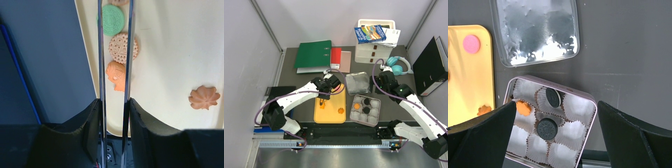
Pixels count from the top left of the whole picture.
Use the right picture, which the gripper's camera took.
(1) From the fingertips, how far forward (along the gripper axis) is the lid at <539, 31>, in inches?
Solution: Around 8.2 inches
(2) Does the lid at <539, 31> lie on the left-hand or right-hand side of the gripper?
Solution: Left
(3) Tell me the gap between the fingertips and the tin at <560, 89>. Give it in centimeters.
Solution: Around 11.5 centimeters
